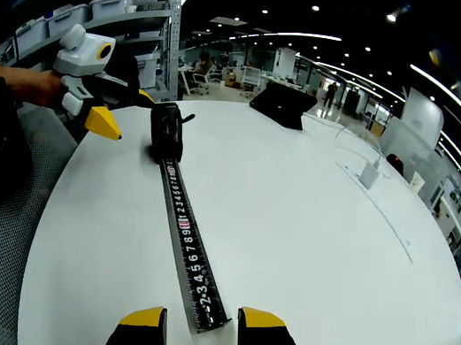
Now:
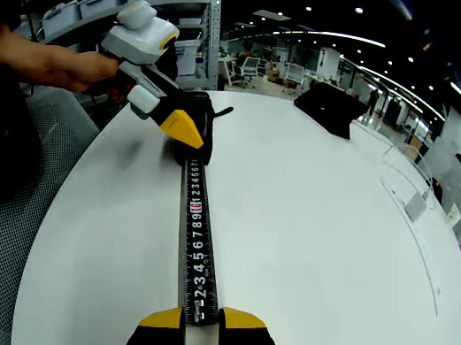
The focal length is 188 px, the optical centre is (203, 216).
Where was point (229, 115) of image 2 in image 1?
[192, 121]
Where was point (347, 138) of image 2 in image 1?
[300, 129]
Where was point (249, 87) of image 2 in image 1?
[206, 94]
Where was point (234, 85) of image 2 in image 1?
[192, 93]
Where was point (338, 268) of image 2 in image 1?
[302, 227]
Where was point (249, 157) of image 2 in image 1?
[214, 154]
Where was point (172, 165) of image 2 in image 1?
[151, 168]
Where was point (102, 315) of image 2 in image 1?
[110, 290]
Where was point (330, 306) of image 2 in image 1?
[302, 256]
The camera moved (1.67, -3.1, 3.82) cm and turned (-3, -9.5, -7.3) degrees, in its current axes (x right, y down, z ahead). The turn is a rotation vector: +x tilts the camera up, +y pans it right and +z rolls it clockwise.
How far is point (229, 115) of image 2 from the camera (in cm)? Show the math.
In image 1: (192, 121)
Lens distortion: too large to triangulate
Depth by eye ≈ 35.9 cm
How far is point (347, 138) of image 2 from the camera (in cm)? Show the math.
In image 1: (300, 129)
Lens distortion: too large to triangulate
Depth by eye ≈ 35.9 cm
